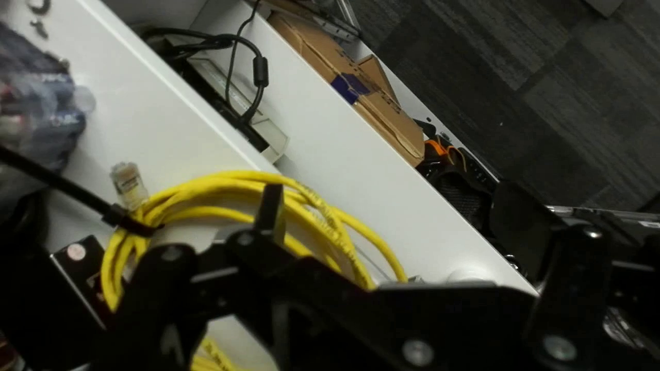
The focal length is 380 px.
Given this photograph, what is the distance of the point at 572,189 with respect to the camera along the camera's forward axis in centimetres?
189.2

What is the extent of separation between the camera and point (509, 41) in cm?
177.1

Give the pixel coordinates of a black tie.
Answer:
(129, 222)

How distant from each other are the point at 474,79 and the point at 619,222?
88.0 centimetres

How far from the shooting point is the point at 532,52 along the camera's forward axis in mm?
1762

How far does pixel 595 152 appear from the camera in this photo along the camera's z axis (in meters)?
1.825

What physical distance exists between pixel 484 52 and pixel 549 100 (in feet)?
1.260

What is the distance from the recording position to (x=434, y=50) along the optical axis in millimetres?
1859

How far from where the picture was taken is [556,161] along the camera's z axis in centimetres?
187.4

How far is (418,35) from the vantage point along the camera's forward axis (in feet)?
6.090

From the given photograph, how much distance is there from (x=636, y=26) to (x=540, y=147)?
63.1cm

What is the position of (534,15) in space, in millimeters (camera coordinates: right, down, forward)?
(916, -777, 1717)

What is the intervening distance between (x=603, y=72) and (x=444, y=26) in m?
0.746

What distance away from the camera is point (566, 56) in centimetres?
174.7

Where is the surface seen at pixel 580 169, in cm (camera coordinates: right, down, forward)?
(121.7, -8.6, 186.0)
